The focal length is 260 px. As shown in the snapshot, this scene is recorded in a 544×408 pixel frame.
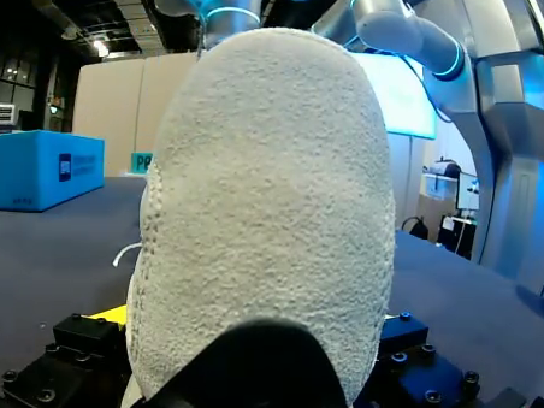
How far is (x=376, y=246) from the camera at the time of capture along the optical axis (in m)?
0.057

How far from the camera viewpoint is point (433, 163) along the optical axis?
260.2 cm

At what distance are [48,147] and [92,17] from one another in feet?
19.695

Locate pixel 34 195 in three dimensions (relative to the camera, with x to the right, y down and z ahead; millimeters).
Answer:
(-394, -16, 286)

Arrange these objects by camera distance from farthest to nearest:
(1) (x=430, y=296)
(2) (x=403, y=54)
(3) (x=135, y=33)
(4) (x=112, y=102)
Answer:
(3) (x=135, y=33)
(4) (x=112, y=102)
(2) (x=403, y=54)
(1) (x=430, y=296)

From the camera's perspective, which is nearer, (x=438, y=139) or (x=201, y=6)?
(x=201, y=6)

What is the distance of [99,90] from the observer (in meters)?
1.984

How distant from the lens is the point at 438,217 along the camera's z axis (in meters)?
2.403

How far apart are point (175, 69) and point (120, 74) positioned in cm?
59.7

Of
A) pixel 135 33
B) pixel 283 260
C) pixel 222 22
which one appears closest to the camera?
pixel 283 260

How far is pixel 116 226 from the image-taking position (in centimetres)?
29.6

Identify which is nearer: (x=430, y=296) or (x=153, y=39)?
(x=430, y=296)

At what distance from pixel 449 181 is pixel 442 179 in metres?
0.097

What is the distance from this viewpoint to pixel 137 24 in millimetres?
3863

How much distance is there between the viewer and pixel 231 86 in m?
0.057

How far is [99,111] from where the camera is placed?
6.630 feet

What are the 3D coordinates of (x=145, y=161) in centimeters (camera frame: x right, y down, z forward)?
(-89.2, -30.4, 162.6)

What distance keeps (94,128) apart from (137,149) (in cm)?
58.2

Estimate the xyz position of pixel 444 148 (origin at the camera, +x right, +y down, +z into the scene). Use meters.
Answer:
(2.077, -0.650, 2.475)

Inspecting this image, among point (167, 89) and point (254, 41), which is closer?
point (254, 41)

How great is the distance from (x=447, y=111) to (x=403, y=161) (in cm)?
163.7

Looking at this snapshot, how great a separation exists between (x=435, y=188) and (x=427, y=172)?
224 mm

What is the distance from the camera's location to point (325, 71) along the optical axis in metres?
0.059
